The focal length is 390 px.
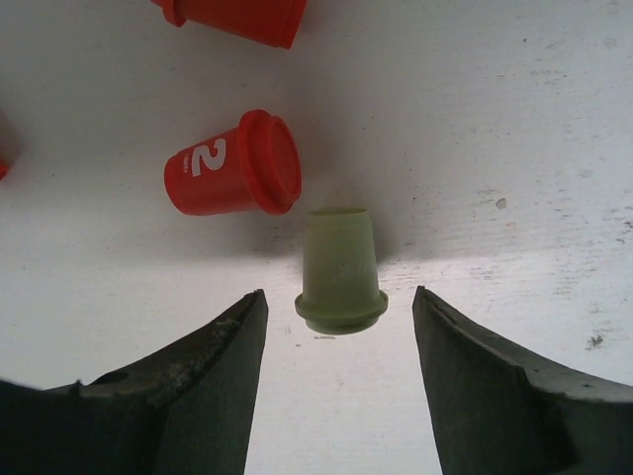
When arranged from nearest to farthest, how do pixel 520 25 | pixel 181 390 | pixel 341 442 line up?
pixel 181 390, pixel 520 25, pixel 341 442

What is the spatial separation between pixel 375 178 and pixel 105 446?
4.95 inches

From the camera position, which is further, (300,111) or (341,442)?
(341,442)

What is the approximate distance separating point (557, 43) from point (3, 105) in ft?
0.684

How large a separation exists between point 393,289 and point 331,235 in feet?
0.160

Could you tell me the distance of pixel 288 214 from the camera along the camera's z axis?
0.162 m

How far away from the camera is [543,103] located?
5.44 inches

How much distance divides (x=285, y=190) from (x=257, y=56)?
5.3cm

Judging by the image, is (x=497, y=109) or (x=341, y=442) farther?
(x=341, y=442)

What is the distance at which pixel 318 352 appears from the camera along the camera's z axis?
0.188 metres

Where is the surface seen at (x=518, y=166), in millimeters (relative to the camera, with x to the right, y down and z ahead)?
(77, -28, 147)

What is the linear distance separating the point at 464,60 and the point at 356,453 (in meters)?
0.199

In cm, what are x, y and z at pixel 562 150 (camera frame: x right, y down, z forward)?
(9.2, -3.3, 14.4)

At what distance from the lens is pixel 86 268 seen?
0.590 ft

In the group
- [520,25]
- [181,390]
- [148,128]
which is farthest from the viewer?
[148,128]

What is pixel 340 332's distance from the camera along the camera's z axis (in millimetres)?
140

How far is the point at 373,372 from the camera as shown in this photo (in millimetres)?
190

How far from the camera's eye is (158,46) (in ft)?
0.461

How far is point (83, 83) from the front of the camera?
0.484 ft

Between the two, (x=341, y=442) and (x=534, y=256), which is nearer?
(x=534, y=256)

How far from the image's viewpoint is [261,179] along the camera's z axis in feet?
0.407

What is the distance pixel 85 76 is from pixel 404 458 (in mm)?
236

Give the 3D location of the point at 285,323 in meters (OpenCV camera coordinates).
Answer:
(-0.015, 0.040, 0.183)
